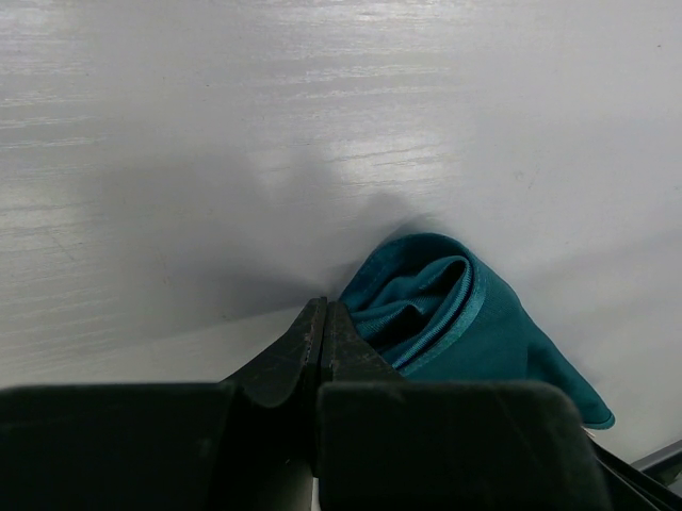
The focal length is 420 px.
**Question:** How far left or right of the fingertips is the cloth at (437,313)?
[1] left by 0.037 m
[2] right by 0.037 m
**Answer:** 2

